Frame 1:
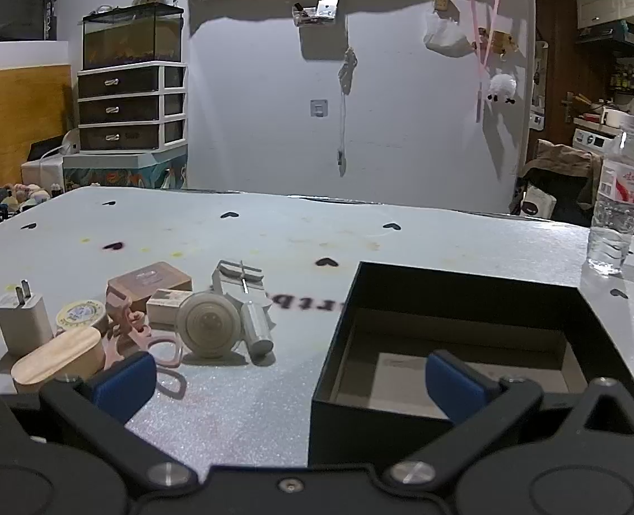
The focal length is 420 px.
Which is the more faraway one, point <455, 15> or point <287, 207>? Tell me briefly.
Point <455, 15> is farther.
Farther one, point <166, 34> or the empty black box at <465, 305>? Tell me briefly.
Looks like point <166, 34>.
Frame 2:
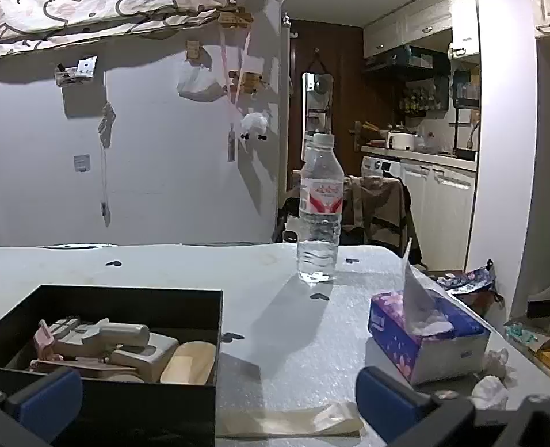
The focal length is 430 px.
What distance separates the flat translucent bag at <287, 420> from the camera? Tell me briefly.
I'd say 319 millimeters.
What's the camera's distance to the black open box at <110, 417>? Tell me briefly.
The depth is 248 millimeters.
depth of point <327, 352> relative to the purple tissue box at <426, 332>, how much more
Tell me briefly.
That's about 68 millimeters.
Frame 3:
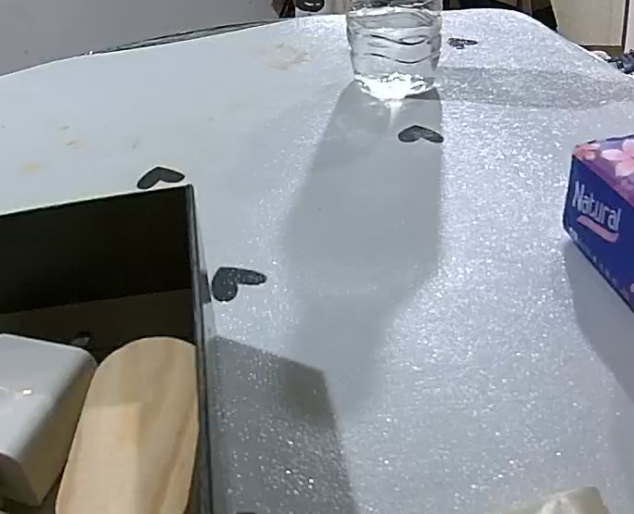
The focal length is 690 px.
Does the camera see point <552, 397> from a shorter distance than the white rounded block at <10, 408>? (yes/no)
No.
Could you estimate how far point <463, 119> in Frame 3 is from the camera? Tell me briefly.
That's 435 millimeters.
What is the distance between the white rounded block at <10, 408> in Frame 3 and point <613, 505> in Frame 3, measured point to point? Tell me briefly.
200 millimeters
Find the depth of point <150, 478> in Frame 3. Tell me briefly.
About 183 millimeters from the camera.
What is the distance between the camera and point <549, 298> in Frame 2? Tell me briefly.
Maybe 1586 millimeters.
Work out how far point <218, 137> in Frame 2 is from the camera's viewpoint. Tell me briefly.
Its depth is about 1388 millimeters.
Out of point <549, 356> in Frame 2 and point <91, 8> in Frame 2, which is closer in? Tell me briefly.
The nearer one is point <91, 8> in Frame 2.
